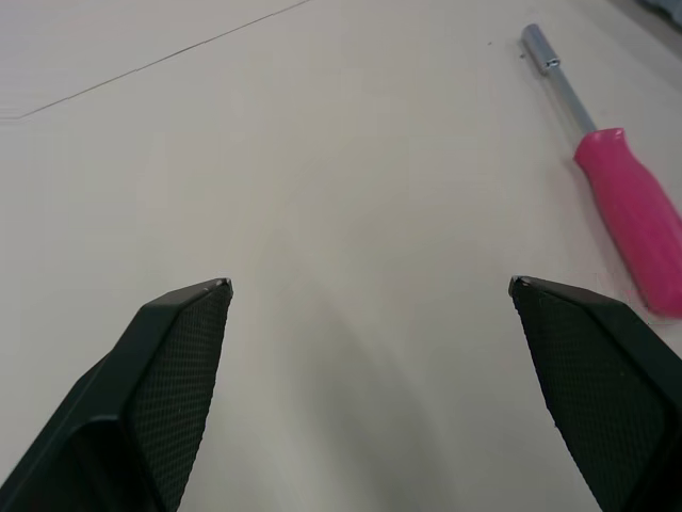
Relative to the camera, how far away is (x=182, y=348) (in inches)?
2.82

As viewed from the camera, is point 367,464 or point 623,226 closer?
point 367,464

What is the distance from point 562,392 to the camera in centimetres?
7.9

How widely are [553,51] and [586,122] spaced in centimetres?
4.7

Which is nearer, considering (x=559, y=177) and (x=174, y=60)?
(x=559, y=177)

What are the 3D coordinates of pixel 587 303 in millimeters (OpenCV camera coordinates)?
(44, 8, 73)

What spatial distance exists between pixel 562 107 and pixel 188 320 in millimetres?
219

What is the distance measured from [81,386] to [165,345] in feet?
0.04

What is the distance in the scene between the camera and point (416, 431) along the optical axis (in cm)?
14.2

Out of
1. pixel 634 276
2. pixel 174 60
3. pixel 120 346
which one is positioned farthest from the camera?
pixel 174 60

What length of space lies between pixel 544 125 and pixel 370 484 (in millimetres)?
186

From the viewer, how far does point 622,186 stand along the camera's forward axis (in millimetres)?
177

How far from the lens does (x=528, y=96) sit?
8.76 inches

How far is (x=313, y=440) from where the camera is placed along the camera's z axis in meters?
0.15

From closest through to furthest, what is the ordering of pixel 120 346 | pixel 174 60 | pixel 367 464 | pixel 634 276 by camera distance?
pixel 120 346 < pixel 367 464 < pixel 634 276 < pixel 174 60

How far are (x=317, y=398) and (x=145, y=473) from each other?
0.10 meters

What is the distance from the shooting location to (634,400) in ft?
0.20

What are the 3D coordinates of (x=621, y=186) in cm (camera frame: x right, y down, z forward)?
(12.1, -3.0, 17.7)

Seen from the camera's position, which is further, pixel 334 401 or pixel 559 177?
pixel 559 177

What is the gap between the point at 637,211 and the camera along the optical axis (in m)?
0.17

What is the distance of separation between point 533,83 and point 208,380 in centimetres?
22.7

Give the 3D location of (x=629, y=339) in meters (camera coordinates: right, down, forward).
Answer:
(0.045, 0.013, 0.064)

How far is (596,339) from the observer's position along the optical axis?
6.8 cm
